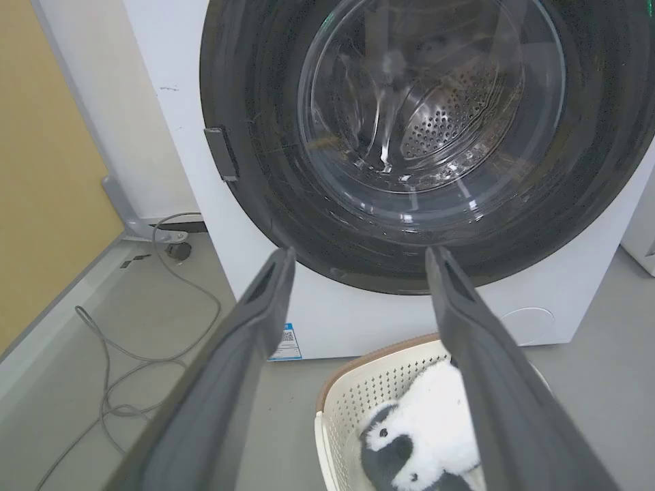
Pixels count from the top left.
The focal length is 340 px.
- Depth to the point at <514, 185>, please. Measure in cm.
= 40.5
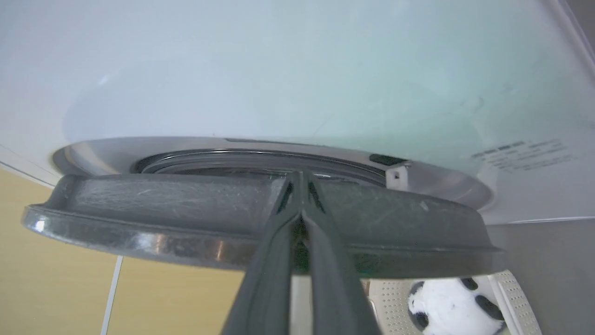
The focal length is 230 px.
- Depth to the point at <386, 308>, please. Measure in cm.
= 50.9
